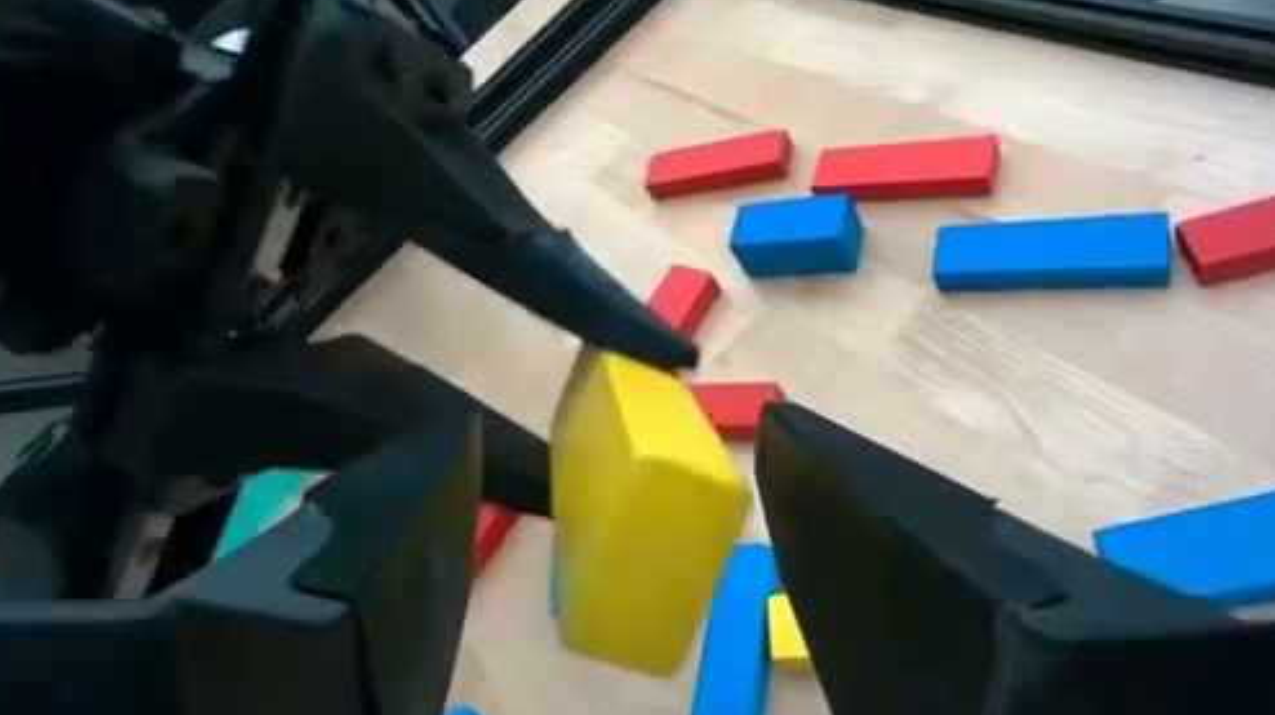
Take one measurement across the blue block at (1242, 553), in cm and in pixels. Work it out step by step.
Real size ≈ 3.1 cm
Endpoints: (1232, 502), (1253, 601)
Apparent size = √((1253 − 1232)² + (601 − 502)²) = 101 px
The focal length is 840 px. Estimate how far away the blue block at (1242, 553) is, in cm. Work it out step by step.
Depth = focal length × real size ÷ apparent size = 840 × 3.1 ÷ 101 = 25.8 cm
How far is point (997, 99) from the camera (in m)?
0.447
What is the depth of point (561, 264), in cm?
13.8
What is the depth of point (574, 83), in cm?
69.4
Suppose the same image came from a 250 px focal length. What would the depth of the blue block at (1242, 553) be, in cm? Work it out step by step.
Depth = focal length × real size ÷ apparent size = 250 × 3.1 ÷ 101 = 7.7 cm
